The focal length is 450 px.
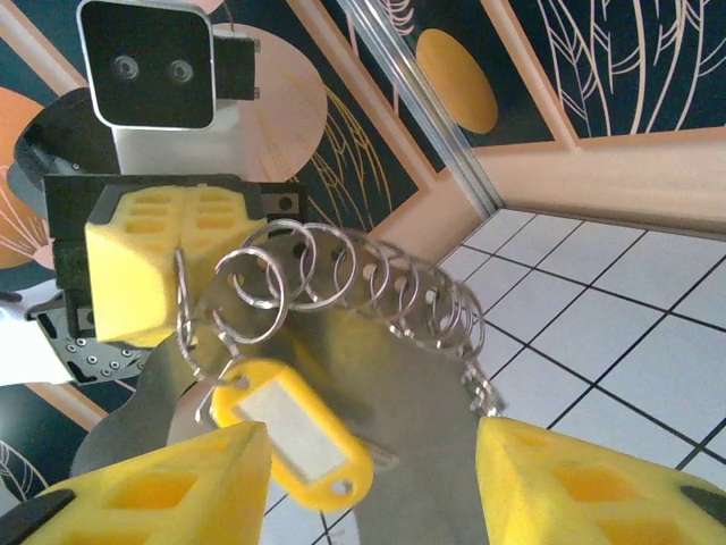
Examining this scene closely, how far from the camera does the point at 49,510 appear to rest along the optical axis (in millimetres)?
60

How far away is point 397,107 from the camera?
0.773 meters

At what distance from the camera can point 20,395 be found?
27.59 inches

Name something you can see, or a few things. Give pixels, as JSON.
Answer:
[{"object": "keyring", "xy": [374, 279]}]

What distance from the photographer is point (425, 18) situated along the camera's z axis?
62.9cm

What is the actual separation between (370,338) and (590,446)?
5.5cm

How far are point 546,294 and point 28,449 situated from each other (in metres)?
0.830

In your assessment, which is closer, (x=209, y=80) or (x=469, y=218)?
(x=209, y=80)

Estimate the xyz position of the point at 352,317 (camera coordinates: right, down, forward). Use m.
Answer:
(-0.003, 0.010, 0.113)

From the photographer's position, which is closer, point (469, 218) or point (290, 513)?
point (290, 513)

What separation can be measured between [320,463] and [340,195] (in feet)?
2.282

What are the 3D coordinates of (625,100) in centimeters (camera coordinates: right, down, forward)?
(26.9, -18.0, 45.4)

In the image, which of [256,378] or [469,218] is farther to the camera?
[469,218]

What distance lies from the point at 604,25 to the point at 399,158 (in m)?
0.414

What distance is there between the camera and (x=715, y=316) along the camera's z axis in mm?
386

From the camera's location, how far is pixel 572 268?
55.6 centimetres

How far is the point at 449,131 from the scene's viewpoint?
0.784 meters

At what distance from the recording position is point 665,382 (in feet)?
1.219
